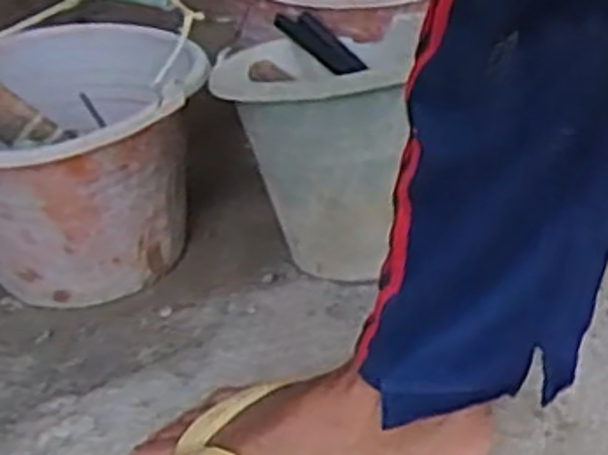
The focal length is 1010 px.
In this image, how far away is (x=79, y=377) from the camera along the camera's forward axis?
90.0 cm

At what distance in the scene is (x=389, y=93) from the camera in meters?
0.811

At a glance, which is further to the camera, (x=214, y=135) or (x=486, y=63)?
(x=214, y=135)

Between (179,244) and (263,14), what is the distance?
0.800 feet

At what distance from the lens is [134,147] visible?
0.909 meters

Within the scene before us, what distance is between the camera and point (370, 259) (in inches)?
34.67

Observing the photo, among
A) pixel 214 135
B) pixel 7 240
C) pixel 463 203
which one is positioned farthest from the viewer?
pixel 214 135

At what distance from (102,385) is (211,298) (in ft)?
0.482

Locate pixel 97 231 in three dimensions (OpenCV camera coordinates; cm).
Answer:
(-18.7, 0.4, 94.5)

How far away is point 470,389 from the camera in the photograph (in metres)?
0.622

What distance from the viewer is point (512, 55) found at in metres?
0.502

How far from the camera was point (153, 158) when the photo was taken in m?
0.937

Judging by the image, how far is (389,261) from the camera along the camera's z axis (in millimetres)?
609

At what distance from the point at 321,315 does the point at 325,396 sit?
22.0 cm

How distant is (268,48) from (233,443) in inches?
17.01

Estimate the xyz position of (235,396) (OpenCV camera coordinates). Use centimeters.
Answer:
(-4.7, 11.9, 72.4)

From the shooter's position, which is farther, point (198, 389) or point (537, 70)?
point (198, 389)

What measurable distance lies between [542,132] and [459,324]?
13.8cm

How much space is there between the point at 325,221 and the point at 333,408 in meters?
0.265

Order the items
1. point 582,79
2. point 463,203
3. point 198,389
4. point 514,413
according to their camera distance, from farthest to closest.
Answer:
point 198,389 → point 514,413 → point 463,203 → point 582,79

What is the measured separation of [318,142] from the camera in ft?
2.713

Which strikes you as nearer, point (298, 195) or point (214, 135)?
point (298, 195)

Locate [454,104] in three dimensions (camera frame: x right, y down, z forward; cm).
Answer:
(7.9, -6.5, 52.5)
